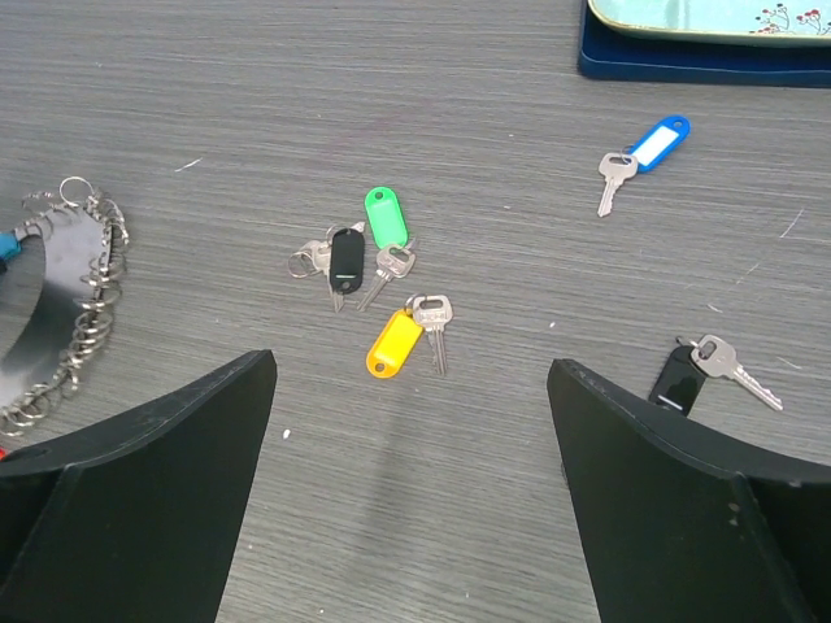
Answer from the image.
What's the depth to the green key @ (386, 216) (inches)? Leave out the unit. 13.6
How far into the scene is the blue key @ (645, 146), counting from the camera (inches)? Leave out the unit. 13.4
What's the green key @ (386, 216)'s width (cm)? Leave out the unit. 2.3
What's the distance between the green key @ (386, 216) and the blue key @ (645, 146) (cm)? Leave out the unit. 18.2
